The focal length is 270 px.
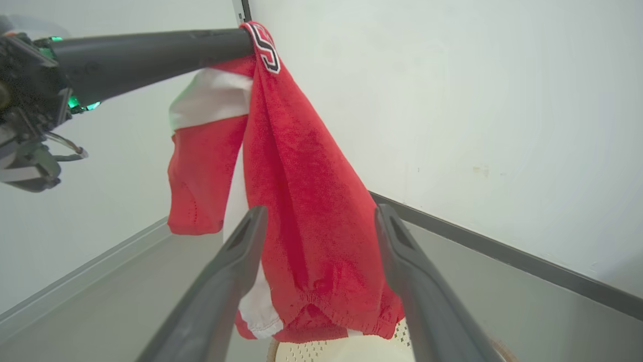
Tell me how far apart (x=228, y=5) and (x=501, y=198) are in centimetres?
80.1

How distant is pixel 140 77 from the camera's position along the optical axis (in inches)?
4.52

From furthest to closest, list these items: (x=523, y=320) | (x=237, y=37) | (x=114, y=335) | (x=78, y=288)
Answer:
(x=78, y=288), (x=114, y=335), (x=523, y=320), (x=237, y=37)

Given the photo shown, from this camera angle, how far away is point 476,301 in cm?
52.3

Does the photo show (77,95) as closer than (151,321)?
Yes

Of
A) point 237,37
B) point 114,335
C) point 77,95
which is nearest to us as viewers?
point 77,95

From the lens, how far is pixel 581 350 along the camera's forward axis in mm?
411

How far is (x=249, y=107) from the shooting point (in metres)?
0.137

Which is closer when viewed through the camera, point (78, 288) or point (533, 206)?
point (533, 206)

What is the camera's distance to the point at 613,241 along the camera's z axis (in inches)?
16.40

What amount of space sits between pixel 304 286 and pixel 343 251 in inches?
1.25

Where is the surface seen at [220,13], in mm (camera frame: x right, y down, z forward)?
(-257, -429, 743)

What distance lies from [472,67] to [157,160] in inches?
30.28

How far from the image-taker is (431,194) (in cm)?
64.7

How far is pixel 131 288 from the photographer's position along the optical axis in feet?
2.267

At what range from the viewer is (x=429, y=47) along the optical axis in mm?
514

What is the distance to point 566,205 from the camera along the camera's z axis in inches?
17.72

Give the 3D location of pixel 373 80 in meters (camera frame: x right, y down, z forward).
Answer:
(0.118, -0.224, 0.629)

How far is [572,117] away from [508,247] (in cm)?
28.7

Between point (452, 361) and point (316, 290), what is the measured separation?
0.105 metres

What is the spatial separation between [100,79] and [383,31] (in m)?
0.564

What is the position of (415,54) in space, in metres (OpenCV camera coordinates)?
(0.180, -0.241, 0.538)
